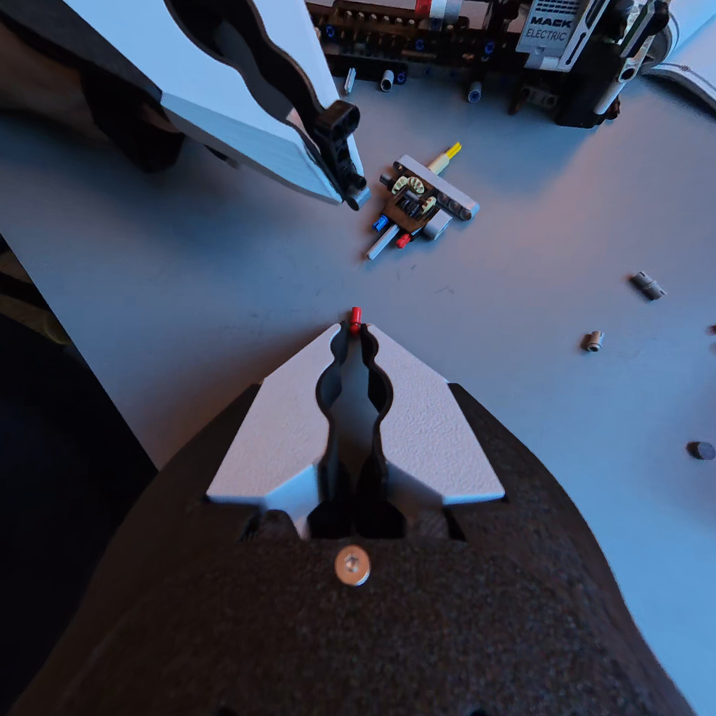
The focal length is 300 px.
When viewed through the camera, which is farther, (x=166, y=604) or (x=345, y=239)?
(x=345, y=239)

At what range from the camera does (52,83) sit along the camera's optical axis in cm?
13.9

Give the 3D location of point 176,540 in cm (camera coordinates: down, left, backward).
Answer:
(3.4, 3.4, -5.6)

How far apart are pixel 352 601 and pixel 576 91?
0.257 metres

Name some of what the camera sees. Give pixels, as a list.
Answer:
- red pin [354, 319]

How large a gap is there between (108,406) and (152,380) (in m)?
0.107

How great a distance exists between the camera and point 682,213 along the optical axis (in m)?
0.168

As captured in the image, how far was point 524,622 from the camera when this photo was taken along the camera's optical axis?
4.3 cm

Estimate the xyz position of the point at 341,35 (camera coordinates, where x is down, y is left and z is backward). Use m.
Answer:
(-0.199, 0.010, -0.185)

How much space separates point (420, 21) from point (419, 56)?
0.059 feet

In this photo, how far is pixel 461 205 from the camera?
0.536ft

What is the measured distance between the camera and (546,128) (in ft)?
0.610

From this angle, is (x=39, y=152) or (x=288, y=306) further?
(x=39, y=152)

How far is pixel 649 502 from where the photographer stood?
0.131m

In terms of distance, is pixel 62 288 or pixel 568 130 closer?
pixel 62 288

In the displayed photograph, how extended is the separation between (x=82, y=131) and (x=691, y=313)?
1.188 feet

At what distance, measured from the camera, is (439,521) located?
59 millimetres

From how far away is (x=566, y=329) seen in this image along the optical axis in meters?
0.153
